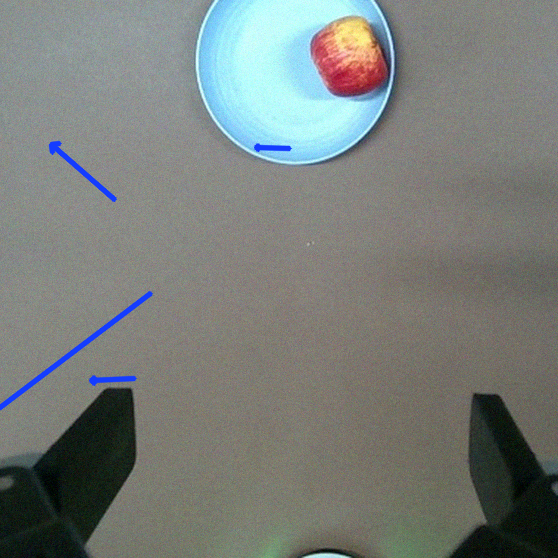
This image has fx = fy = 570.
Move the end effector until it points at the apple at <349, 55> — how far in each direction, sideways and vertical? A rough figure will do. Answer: 2 centimetres right, 17 centimetres up
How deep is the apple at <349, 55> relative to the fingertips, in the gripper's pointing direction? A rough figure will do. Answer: 36 centimetres
